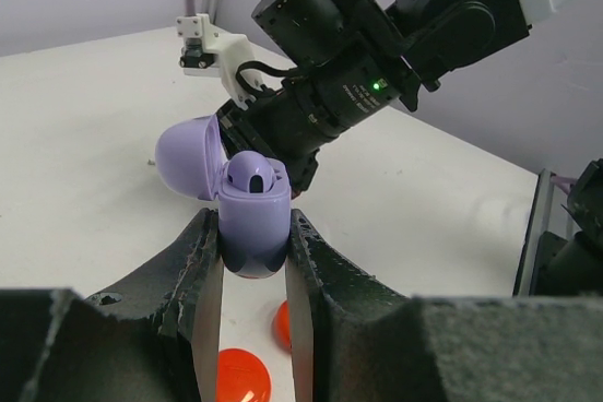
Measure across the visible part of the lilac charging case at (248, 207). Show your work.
Physical span: about 4.7 cm
Edge pixels: (185, 122), (284, 256)
Apparent span = sqrt((284 - 185)^2 + (256 - 122)^2) = 167 px
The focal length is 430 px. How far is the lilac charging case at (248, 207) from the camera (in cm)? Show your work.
Depth = focal length * physical span / apparent span = 430 * 4.7 / 167 = 12.1 cm
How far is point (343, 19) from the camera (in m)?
0.287
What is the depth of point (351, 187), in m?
0.527
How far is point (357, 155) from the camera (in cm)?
59.3
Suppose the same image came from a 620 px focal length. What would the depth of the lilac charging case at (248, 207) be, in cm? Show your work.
Depth = focal length * physical span / apparent span = 620 * 4.7 / 167 = 17.4 cm
